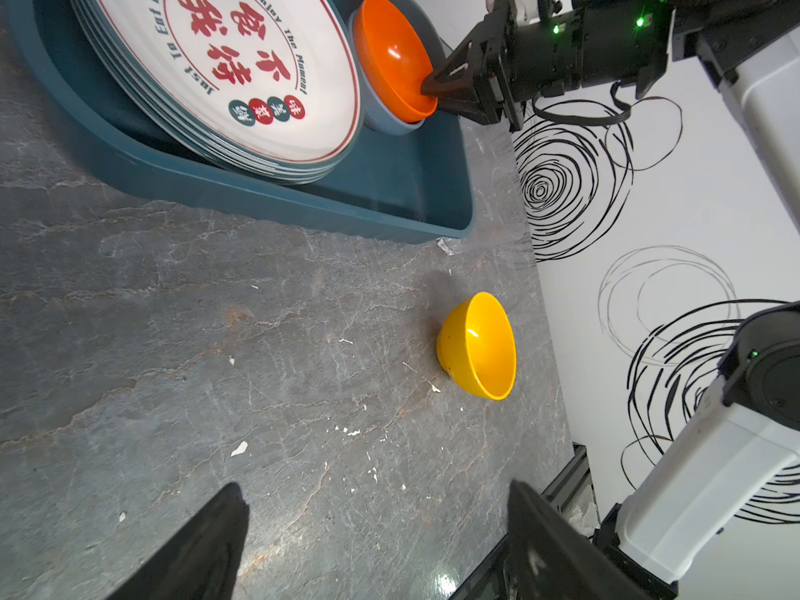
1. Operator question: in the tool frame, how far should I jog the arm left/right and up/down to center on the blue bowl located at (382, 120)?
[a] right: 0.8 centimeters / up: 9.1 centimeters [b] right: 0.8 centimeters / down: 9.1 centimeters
[a] right: 0.8 centimeters / up: 9.1 centimeters
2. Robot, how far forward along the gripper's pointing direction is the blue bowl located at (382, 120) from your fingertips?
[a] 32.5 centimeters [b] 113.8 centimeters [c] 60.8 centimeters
[a] 32.5 centimeters
